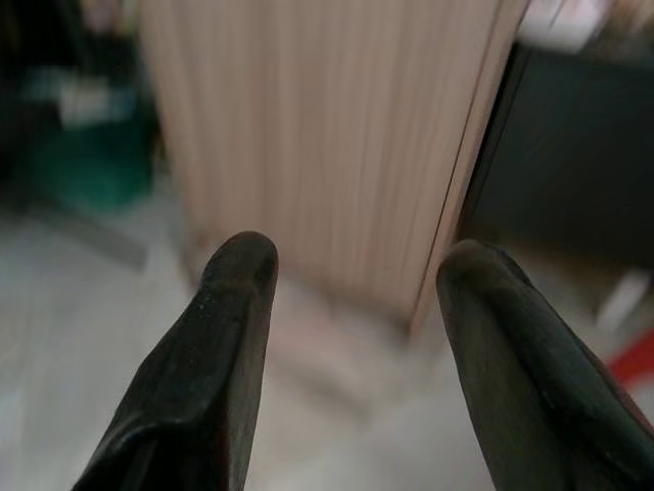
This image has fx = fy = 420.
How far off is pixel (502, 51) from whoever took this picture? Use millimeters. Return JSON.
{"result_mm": 559}

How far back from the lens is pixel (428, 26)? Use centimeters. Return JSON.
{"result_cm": 51.6}

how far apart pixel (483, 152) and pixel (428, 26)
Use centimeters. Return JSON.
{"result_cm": 31.0}

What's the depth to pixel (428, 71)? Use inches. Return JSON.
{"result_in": 21.6}

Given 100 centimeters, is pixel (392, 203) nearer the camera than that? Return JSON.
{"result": true}

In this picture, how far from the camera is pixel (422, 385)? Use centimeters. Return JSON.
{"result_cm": 83.2}

